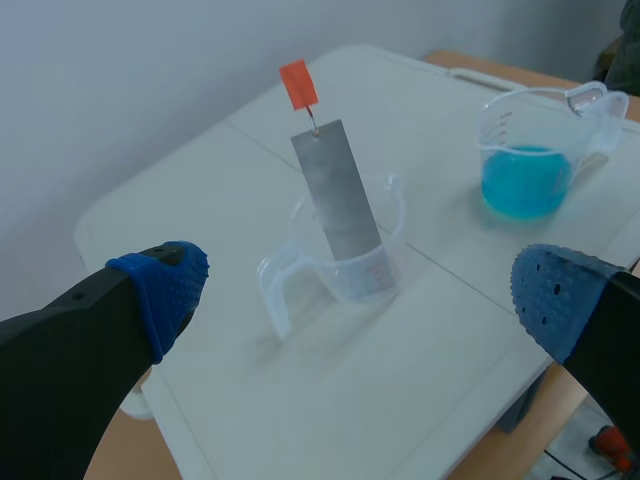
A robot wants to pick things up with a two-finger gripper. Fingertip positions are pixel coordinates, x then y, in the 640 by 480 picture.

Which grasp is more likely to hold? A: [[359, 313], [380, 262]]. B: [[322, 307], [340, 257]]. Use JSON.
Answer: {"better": "B", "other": "finger_hits_object"}

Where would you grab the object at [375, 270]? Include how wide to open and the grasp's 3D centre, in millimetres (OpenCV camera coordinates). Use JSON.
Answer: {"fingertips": [[315, 311], [334, 251]], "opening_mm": 57, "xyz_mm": [2, 26, 312]}

